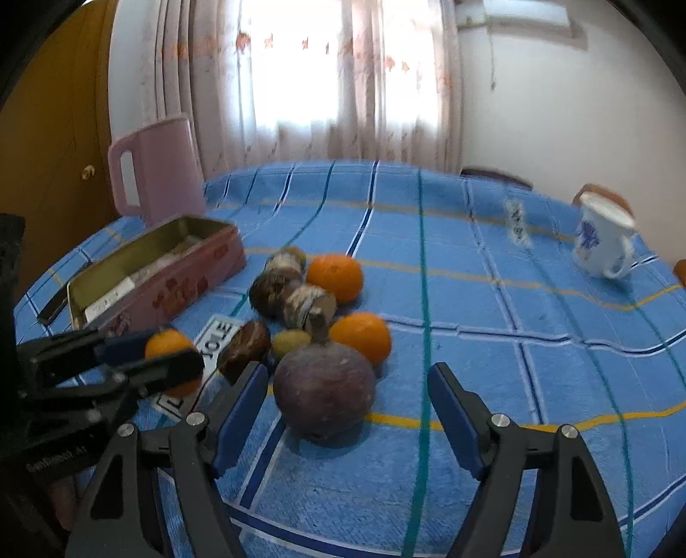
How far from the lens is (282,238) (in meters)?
0.324

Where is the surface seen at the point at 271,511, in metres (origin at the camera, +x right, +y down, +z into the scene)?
(-0.035, 0.100, 0.088)

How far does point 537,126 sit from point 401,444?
257.8 cm

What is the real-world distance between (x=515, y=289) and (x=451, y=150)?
2299mm

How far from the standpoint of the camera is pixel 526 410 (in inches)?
4.87

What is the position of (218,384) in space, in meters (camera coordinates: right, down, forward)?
(-0.083, 0.058, 0.151)

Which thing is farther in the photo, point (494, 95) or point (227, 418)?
point (494, 95)

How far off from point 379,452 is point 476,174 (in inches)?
82.46

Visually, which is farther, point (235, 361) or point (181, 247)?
point (181, 247)

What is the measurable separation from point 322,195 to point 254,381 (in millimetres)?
377

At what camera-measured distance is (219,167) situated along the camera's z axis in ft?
3.075

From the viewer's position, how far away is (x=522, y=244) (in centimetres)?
30.5

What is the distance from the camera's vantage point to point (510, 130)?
1645mm

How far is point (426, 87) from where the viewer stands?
148.9 cm

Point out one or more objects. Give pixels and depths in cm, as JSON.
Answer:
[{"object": "large purple fruit", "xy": [325, 392], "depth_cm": 10.6}, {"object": "blue checked tablecloth", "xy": [493, 326], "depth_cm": 18.4}, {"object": "pink jug", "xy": [154, 172], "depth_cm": 34.6}]

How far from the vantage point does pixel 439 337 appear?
182mm

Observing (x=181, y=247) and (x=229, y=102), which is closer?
(x=181, y=247)

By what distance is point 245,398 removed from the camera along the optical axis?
87mm
